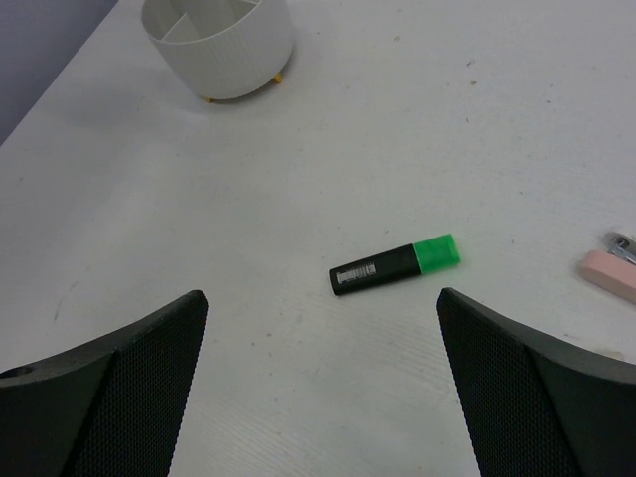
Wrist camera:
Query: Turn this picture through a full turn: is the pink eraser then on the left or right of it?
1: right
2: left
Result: 1
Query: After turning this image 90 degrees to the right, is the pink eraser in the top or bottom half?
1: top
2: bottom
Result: 2
